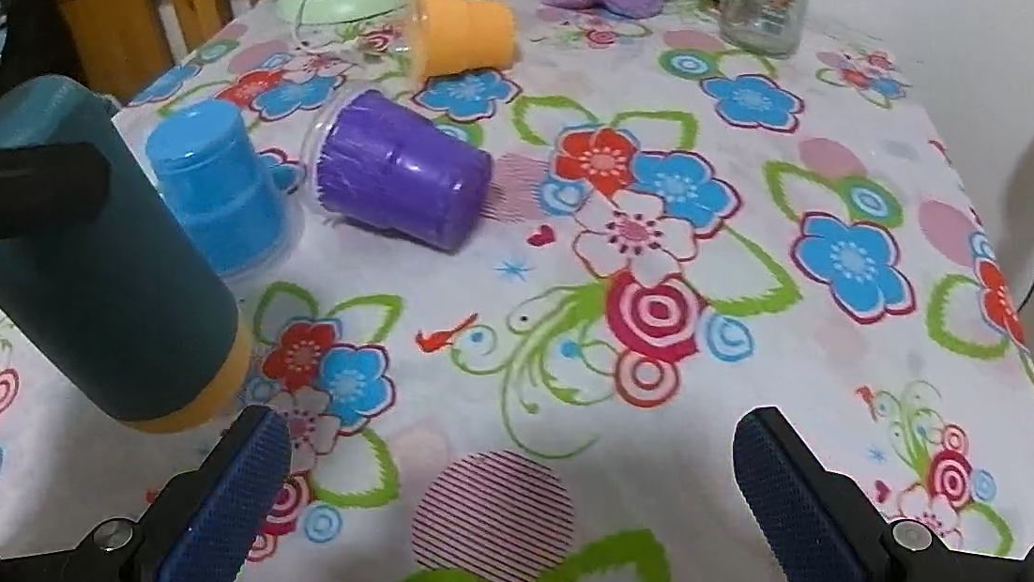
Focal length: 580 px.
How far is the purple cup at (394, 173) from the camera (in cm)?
28.8
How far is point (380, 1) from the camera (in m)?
0.545
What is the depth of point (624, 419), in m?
0.229
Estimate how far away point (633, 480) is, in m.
0.209
